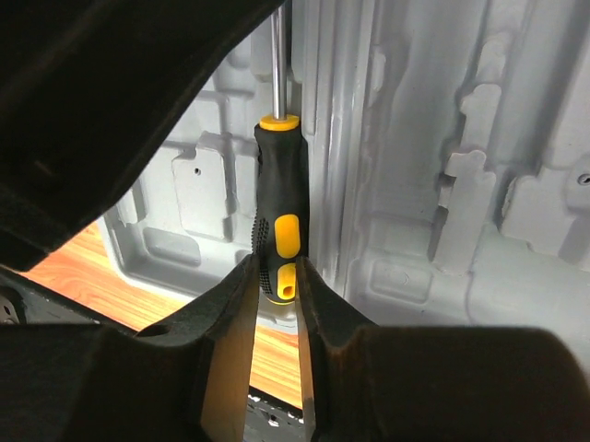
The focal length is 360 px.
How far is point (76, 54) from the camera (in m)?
0.055
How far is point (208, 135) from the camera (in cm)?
14.9
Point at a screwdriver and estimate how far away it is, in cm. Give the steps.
Location: (281, 223)
Endpoints: (259, 154), (306, 155)
Apparent size = √((306 - 259)² + (155 - 154)²) = 47 px
True size ≈ 1.8 cm
Depth = focal length × true size / apparent size = 360 × 1.8 / 47 = 13.8 cm
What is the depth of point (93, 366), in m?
0.034
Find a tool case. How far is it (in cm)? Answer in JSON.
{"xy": [443, 110], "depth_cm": 11.6}
